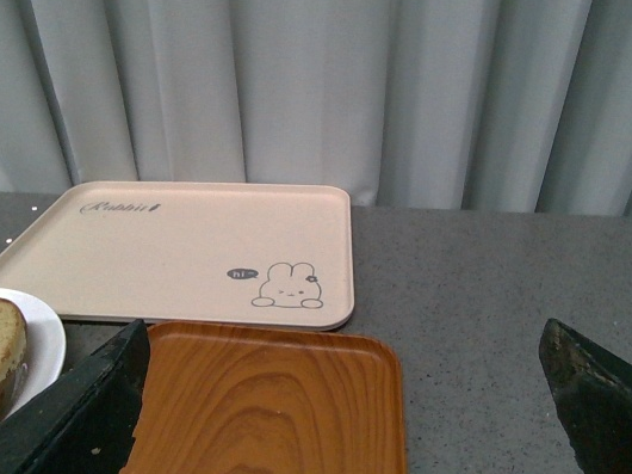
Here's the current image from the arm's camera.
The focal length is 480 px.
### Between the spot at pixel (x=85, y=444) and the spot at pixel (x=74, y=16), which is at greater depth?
The spot at pixel (x=74, y=16)

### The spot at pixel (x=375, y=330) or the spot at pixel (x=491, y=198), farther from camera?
The spot at pixel (x=491, y=198)

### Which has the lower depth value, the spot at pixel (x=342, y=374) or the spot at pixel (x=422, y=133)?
The spot at pixel (x=342, y=374)

